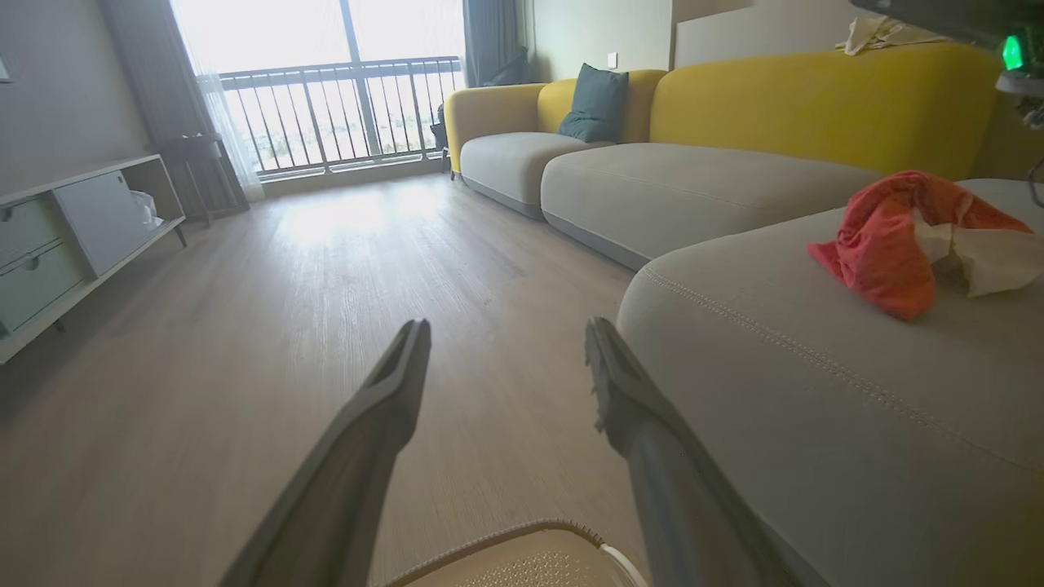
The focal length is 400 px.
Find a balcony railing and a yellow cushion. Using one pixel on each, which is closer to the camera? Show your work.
Balcony railing: pixel (331, 116), depth ≈ 318.3 cm
Yellow cushion: pixel (882, 111), depth ≈ 103.3 cm
Compare the depths: 103.3 < 318.3
Answer: yellow cushion
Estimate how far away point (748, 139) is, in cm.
139.6
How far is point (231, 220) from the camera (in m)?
2.424
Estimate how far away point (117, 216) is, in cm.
141.8
